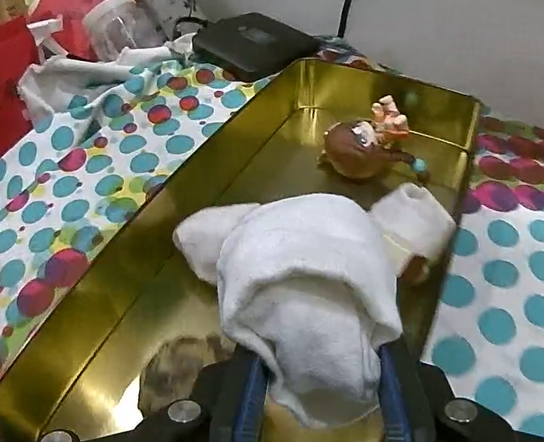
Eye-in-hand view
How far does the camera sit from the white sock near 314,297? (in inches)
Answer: approximately 3.9 inches
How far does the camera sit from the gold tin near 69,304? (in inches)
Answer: approximately 7.4 inches
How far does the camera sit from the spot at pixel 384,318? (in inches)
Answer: approximately 4.0 inches
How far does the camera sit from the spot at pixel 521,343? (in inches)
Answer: approximately 8.2 inches
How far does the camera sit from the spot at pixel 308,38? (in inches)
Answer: approximately 17.9 inches
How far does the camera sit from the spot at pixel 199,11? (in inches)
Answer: approximately 19.7 inches
